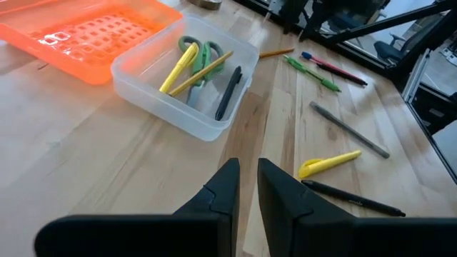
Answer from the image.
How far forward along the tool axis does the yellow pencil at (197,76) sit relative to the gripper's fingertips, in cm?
21.0
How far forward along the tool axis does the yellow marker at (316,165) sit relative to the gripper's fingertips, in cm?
15.6
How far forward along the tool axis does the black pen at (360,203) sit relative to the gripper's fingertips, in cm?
13.3
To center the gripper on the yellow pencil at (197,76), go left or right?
left
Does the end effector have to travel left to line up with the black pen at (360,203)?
no
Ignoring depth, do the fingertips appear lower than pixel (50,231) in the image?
no
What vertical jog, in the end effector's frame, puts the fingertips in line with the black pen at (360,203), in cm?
12.0 down
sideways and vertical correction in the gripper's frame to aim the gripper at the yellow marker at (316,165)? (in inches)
3.8 to the right, 3.2 down
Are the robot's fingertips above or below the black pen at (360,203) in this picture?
above
